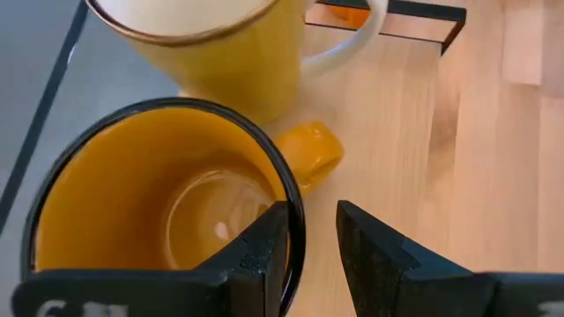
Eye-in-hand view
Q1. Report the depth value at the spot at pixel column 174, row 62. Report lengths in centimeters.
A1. 12.9

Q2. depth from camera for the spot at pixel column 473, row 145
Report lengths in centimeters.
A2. 34.2

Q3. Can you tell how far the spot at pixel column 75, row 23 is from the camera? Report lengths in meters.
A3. 1.529

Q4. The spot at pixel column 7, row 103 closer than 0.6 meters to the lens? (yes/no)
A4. No.

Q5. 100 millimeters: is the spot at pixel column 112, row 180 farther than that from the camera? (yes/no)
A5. Yes.

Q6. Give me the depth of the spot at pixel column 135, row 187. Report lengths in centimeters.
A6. 14.6

